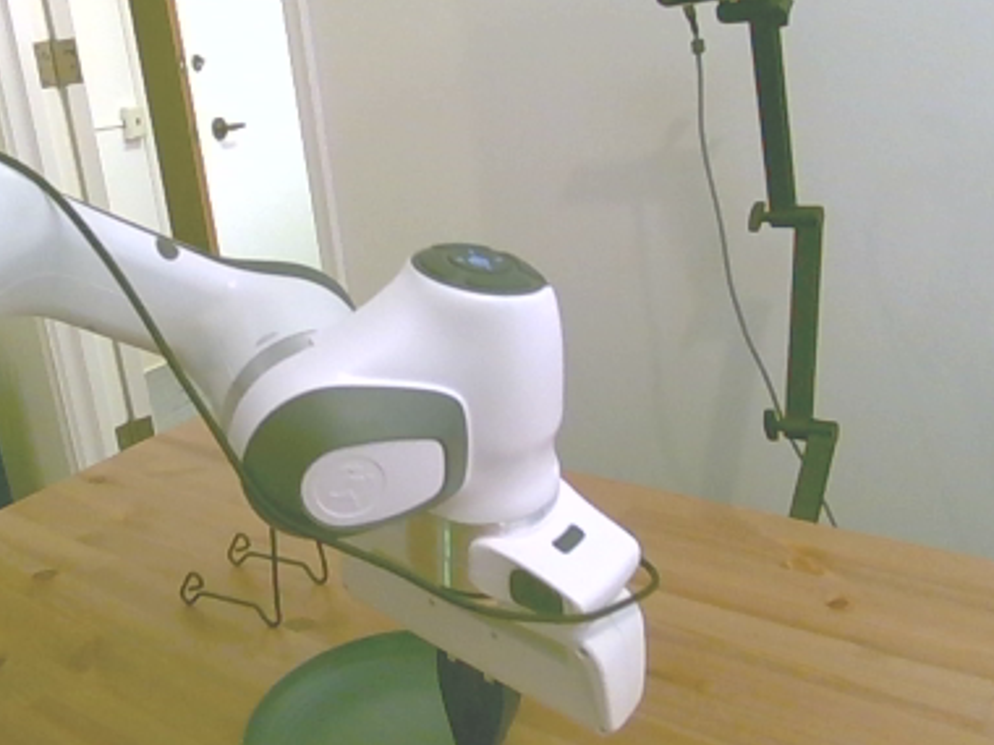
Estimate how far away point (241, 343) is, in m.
0.52
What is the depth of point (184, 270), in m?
0.54
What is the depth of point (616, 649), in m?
0.52
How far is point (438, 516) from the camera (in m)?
0.53
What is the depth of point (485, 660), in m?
0.58
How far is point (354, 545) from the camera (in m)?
0.63
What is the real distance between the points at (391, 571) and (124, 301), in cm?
23.0
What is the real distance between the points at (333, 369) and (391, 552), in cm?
18.8
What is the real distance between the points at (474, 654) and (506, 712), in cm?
6.0
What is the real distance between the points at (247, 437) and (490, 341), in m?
0.12
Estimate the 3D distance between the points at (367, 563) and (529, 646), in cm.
11.7
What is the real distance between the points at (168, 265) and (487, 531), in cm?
21.5
